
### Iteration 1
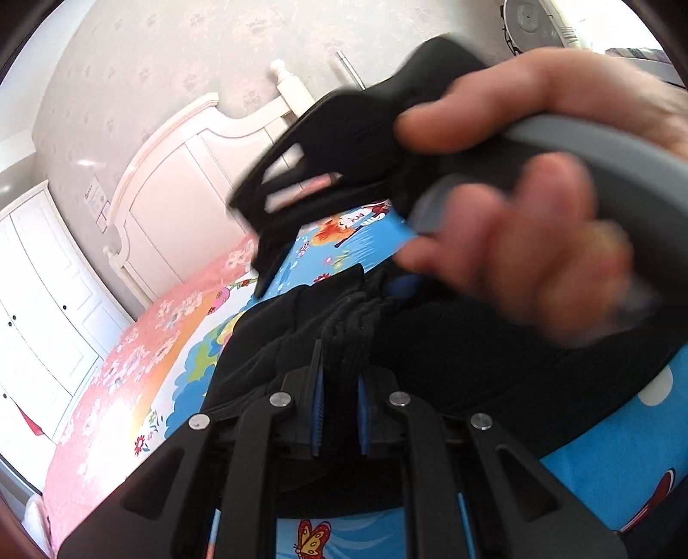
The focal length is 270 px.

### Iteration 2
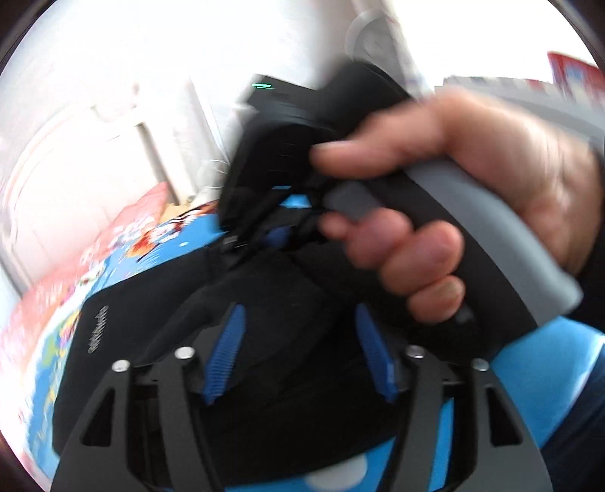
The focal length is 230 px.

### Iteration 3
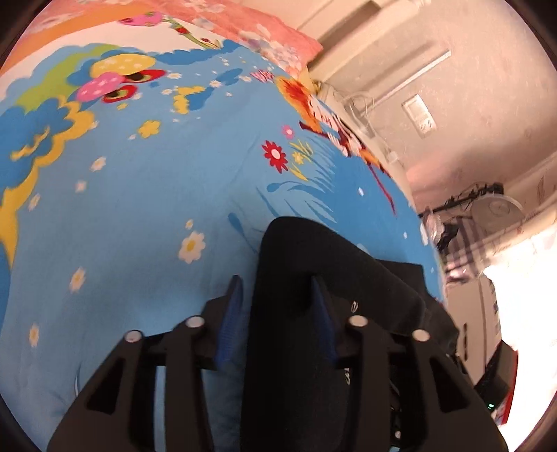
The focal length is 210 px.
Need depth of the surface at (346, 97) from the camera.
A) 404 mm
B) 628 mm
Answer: B
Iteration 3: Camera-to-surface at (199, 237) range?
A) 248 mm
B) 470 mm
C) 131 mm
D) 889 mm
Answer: C
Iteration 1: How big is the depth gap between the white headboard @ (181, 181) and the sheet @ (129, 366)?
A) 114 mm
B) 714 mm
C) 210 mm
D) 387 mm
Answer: C
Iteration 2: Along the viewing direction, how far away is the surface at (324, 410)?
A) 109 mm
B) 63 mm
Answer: A
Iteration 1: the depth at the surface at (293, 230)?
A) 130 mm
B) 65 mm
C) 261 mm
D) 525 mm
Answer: A
